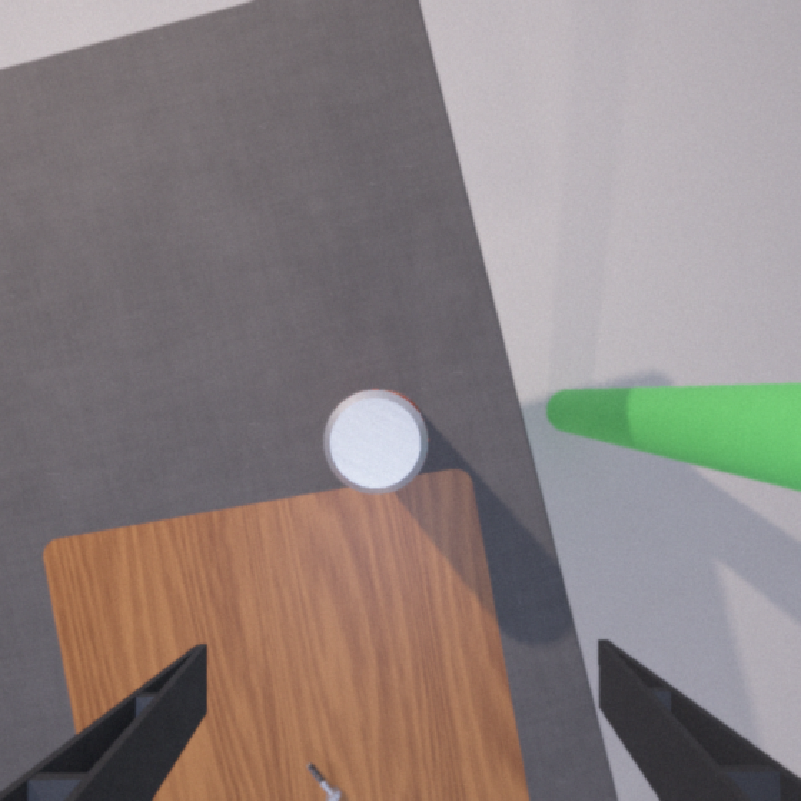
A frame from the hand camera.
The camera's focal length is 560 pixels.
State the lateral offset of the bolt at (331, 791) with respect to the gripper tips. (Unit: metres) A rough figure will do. Left by 0.05 m
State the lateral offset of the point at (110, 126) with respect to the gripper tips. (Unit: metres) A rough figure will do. Left by 0.22 m
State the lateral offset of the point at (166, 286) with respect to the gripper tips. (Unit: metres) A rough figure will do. Left by 0.17 m
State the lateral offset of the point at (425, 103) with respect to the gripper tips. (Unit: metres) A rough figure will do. Right by 0.02 m
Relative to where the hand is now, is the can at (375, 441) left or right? Left
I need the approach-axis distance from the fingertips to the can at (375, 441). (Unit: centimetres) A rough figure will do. 13 cm
